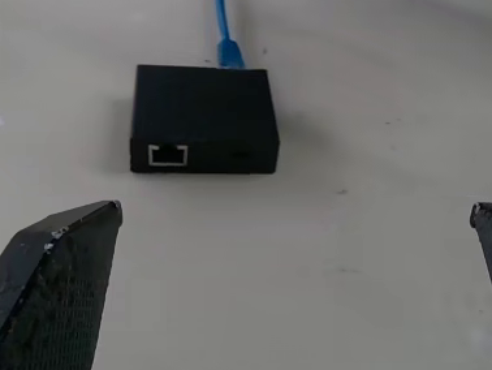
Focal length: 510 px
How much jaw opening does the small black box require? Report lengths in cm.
5.0

